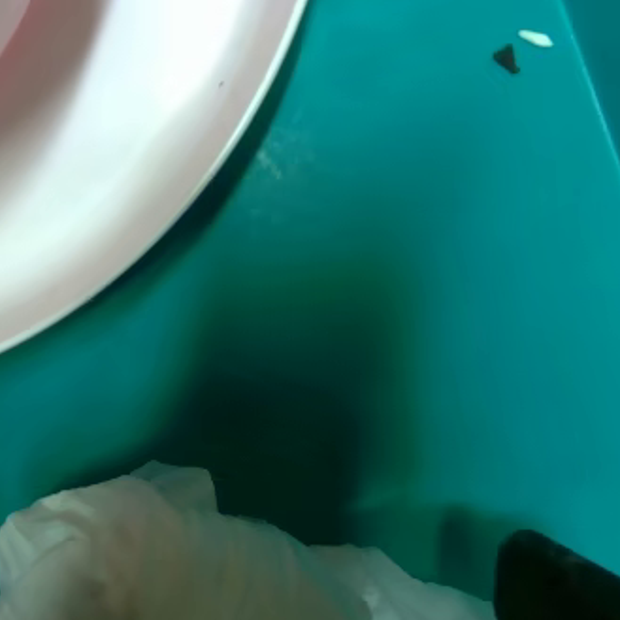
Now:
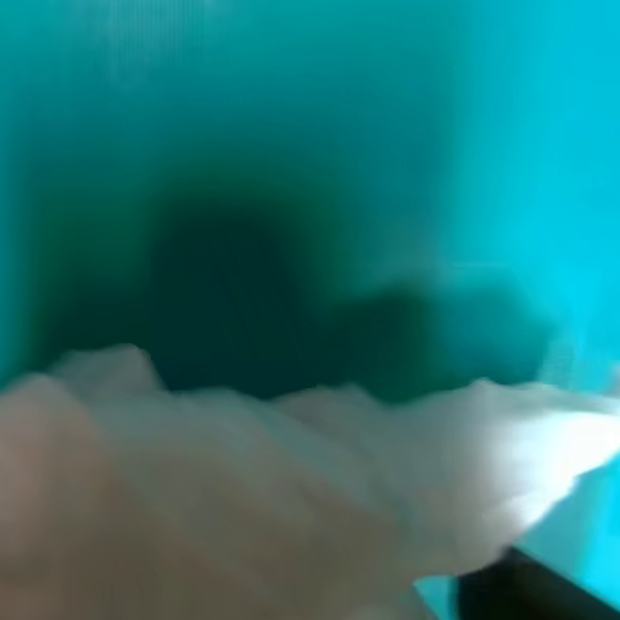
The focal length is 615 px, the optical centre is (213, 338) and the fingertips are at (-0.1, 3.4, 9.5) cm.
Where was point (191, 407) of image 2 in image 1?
[243, 530]
